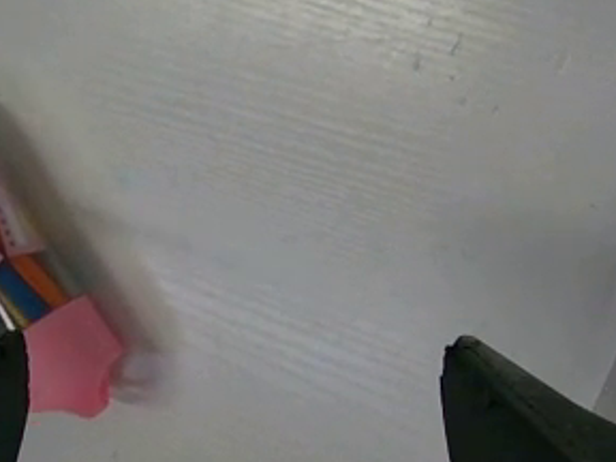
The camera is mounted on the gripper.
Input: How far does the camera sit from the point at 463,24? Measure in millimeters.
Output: 256 mm or so.
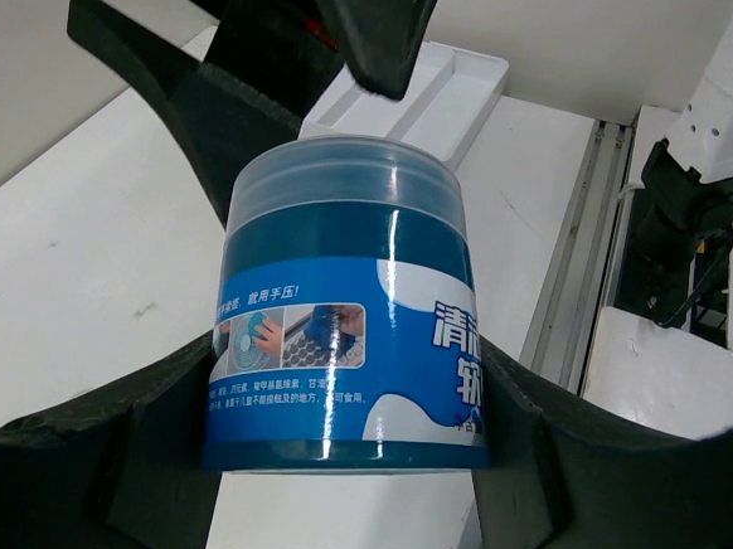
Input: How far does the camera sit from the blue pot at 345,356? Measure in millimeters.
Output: 91 mm or so.
